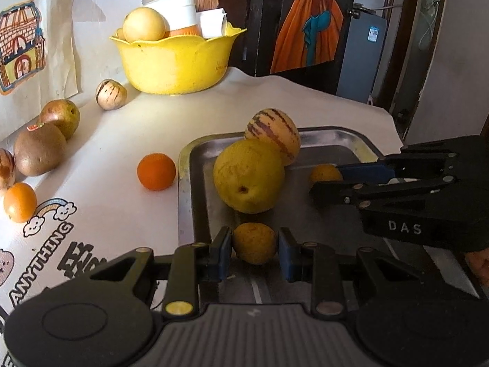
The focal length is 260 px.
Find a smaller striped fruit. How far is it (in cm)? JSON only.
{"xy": [270, 125], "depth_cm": 21.8}
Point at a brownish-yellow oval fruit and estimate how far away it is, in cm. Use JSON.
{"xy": [254, 241], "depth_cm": 14.0}
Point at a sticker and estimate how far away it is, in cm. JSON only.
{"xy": [373, 32], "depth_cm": 145.9}
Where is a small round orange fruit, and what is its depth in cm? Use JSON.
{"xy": [156, 171], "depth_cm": 20.2}
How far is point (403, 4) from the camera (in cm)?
156.1
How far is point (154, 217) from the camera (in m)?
0.189
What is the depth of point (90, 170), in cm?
22.3
